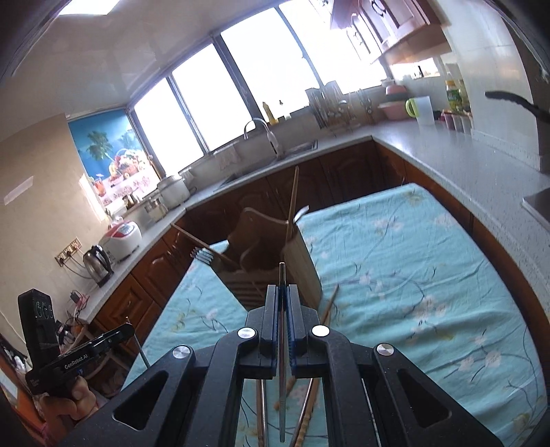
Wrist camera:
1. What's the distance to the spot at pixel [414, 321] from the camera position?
9.2 inches
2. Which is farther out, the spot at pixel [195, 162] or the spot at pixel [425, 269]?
the spot at pixel [195, 162]
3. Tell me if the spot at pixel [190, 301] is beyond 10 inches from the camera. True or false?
true
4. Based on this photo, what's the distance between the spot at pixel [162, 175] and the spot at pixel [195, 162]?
19.8 inches
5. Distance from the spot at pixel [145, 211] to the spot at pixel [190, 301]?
63.8 inches
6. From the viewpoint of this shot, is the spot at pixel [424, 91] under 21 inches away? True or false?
false
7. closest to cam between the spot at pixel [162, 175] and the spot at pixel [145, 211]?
the spot at pixel [145, 211]
